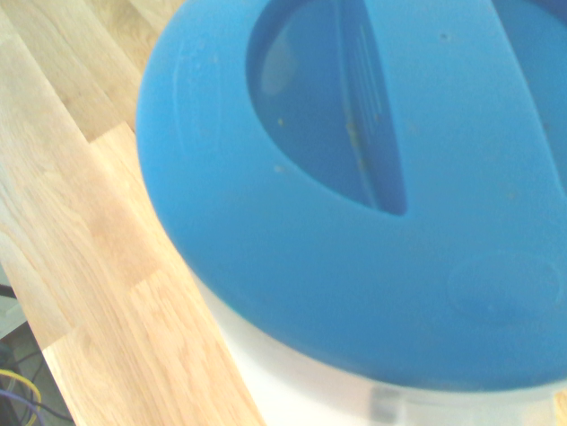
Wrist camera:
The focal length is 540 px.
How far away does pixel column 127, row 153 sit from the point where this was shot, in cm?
Approximately 63.4cm.
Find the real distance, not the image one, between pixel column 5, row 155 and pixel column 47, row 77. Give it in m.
It comes to 0.118m.
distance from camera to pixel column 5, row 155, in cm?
Approximately 66.5cm.
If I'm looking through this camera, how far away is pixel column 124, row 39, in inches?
Looks like 28.0in.
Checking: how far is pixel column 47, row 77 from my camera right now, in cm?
70.7cm.
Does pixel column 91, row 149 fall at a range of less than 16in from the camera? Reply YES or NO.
NO.
